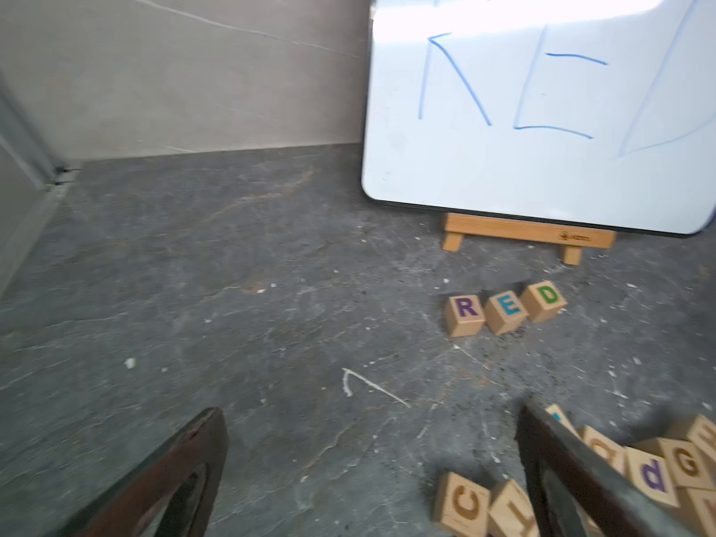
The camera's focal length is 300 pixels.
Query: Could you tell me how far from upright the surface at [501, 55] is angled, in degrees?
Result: 28 degrees
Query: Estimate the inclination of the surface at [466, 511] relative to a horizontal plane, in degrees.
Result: 2 degrees
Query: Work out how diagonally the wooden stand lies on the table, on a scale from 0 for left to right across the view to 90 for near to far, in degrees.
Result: 4 degrees
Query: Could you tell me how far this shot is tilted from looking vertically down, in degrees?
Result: 37 degrees
